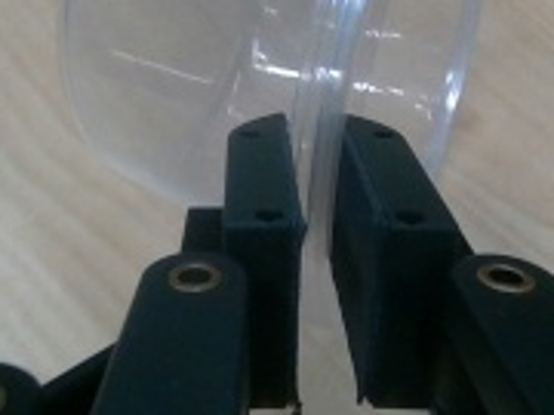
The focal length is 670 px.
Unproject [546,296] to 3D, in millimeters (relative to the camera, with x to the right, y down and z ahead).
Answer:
(27, 9, 70)

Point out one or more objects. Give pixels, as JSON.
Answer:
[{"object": "cup", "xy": [238, 7]}]

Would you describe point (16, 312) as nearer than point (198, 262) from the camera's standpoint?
No

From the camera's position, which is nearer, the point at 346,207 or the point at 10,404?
the point at 10,404

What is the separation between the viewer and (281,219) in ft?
0.259

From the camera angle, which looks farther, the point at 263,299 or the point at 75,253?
the point at 75,253

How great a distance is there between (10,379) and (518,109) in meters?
0.188

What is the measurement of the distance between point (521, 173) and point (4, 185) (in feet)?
0.498

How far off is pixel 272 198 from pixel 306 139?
2.1cm

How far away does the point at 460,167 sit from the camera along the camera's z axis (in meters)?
0.203

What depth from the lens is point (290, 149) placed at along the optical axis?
0.317 ft

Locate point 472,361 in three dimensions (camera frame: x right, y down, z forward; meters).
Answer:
(0.019, 0.015, 0.068)

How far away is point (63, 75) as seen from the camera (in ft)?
0.654

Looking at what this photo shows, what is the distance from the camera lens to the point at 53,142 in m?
0.195

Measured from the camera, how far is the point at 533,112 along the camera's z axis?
0.698 ft

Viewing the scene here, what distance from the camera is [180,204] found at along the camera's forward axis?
0.622ft

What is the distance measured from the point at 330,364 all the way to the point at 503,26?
128 mm

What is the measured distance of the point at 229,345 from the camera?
6.2 cm
